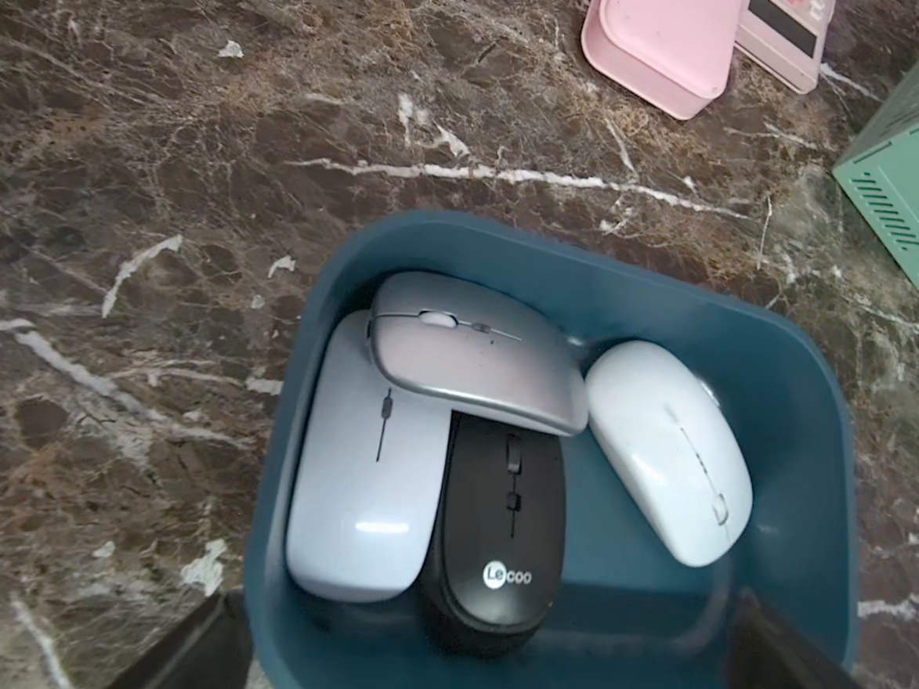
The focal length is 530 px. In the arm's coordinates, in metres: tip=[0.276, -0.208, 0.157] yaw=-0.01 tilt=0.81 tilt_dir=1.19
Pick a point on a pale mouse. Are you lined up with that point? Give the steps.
Pale mouse: at (360, 474)
Spot straight below the gripper: (375, 548)
Error right in the image ≈ -0.008 m
Error up in the image ≈ 0.025 m
Image right, in the arm's axes = (cos(yaw), sin(yaw)) = (cos(-0.01), sin(-0.01)) = (1.000, -0.010)
Image up, in the arm's axes = (-sin(yaw), cos(yaw)) = (0.010, 1.000)
Move = error right · image right + error up · image up = -0.008 · (1.000, -0.010) + 0.025 · (0.010, 1.000) = (-0.008, 0.025) m
Target = tip + move = (0.276, -0.208) + (-0.008, 0.025) = (0.268, -0.183) m
Length of the move = √((-0.008)² + 0.025²) = 0.026 m
Lined up (within 0.02 m)? 0.026 ≥ 0.02, so no
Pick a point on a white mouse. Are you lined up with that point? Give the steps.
White mouse: at (669, 449)
Spot straight below the gripper: (375, 548)
Error right in the image ≈ 0.133 m
Error up in the image ≈ 0.035 m
Image right, in the arm's axes = (cos(yaw), sin(yaw)) = (cos(-0.01), sin(-0.01)) = (1.000, -0.010)
Image up, in the arm's axes = (-sin(yaw), cos(yaw)) = (0.010, 1.000)
Move = error right · image right + error up · image up = 0.133 · (1.000, -0.010) + 0.035 · (0.010, 1.000) = (0.133, 0.034) m
Target = tip + move = (0.276, -0.208) + (0.133, 0.034) = (0.409, -0.174) m
Length of the move = √(0.133² + 0.034²) = 0.137 m
Lined up (within 0.02 m)? 0.137 ≥ 0.02, so no
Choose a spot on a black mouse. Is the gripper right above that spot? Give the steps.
Black mouse: at (497, 532)
Spot straight below the gripper: (375, 548)
Error right in the image ≈ 0.048 m
Error up in the image ≈ 0.004 m
Image right, in the arm's axes = (cos(yaw), sin(yaw)) = (cos(-0.01), sin(-0.01)) = (1.000, -0.010)
Image up, in the arm's axes = (-sin(yaw), cos(yaw)) = (0.010, 1.000)
Move = error right · image right + error up · image up = 0.048 · (1.000, -0.010) + 0.004 · (0.010, 1.000) = (0.048, 0.004) m
Target = tip + move = (0.276, -0.208) + (0.048, 0.004) = (0.324, -0.204) m
Length of the move = √(0.048² + 0.004²) = 0.048 m
Lined up (within 0.02 m)? 0.048 ≥ 0.02, so no
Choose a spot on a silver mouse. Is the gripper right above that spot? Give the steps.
Silver mouse: at (473, 359)
Spot straight below the gripper: (375, 548)
Error right in the image ≈ 0.031 m
Error up in the image ≈ 0.066 m
Image right, in the arm's axes = (cos(yaw), sin(yaw)) = (cos(-0.01), sin(-0.01)) = (1.000, -0.010)
Image up, in the arm's axes = (-sin(yaw), cos(yaw)) = (0.010, 1.000)
Move = error right · image right + error up · image up = 0.031 · (1.000, -0.010) + 0.066 · (0.010, 1.000) = (0.032, 0.066) m
Target = tip + move = (0.276, -0.208) + (0.032, 0.066) = (0.308, -0.142) m
Length of the move = √(0.032² + 0.066²) = 0.073 m
Lined up (within 0.02 m)? 0.073 ≥ 0.02, so no
